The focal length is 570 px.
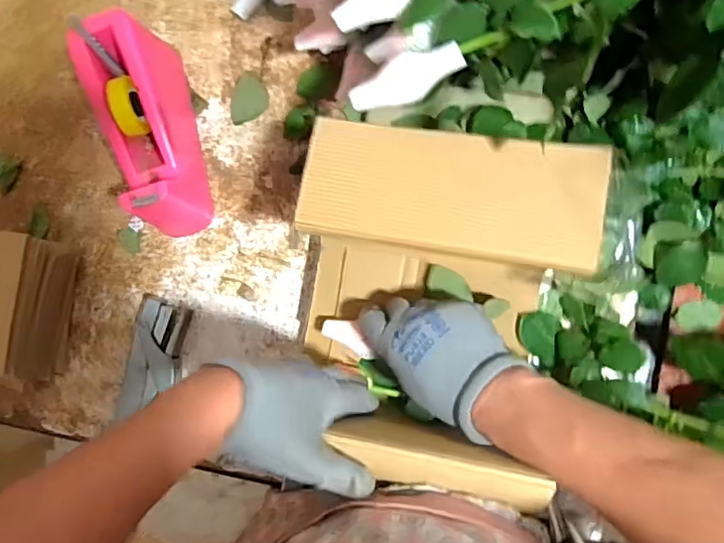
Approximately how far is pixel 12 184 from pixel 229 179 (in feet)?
0.824

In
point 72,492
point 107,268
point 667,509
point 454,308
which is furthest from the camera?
point 107,268

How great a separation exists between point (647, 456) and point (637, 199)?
26.1 centimetres

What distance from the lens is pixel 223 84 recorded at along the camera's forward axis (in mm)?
595

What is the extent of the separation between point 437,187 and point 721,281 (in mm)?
319

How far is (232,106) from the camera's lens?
1.954 ft

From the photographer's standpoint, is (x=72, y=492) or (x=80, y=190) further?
(x=80, y=190)

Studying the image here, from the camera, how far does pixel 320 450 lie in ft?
1.261

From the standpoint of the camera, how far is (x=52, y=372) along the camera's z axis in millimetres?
584

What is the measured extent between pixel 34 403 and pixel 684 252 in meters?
0.653

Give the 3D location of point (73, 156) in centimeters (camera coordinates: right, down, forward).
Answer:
(-31.9, -12.8, 60.7)

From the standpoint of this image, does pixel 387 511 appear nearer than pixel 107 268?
Yes

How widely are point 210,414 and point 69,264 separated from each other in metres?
0.331

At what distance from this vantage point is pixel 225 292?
23.30 inches

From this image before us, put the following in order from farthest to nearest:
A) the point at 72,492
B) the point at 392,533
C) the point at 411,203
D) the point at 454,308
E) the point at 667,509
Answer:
the point at 454,308 > the point at 411,203 > the point at 392,533 > the point at 667,509 > the point at 72,492

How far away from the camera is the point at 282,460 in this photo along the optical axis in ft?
1.200

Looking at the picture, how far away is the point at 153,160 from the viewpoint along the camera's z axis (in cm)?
54.0

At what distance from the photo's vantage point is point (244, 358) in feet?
1.917

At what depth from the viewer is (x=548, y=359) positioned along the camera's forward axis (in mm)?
544

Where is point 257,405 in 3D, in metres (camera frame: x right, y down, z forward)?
(-0.068, 0.086, 0.362)

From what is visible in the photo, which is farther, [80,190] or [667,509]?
[80,190]

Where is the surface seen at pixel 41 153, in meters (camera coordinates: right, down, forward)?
(-0.359, -0.132, 0.610)

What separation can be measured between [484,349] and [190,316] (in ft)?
0.992
